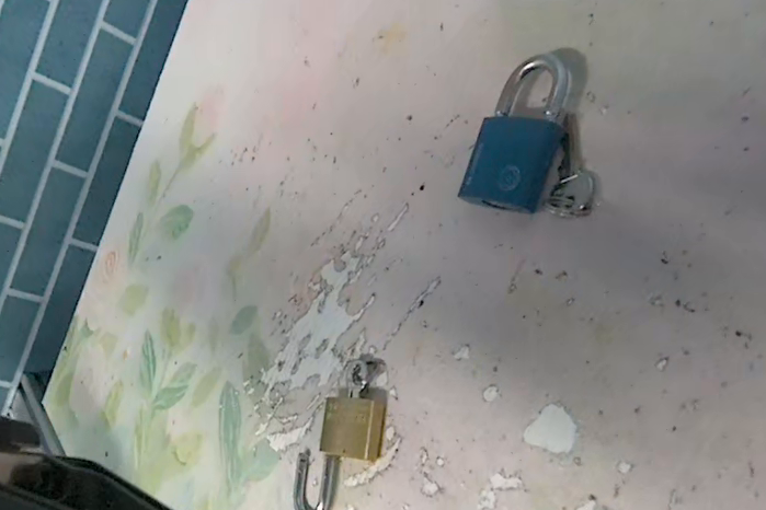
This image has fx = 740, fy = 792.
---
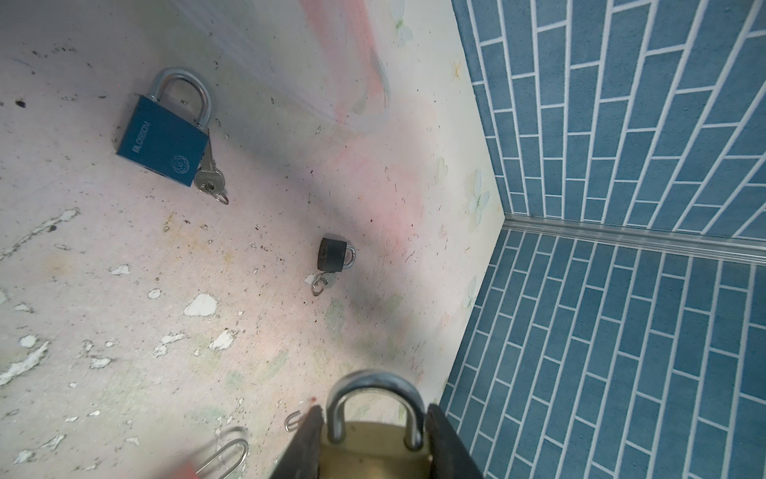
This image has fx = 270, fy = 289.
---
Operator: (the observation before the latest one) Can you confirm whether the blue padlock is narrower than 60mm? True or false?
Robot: true
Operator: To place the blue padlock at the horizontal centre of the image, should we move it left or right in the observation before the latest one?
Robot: left
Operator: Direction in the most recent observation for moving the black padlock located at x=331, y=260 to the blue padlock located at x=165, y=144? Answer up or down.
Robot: up
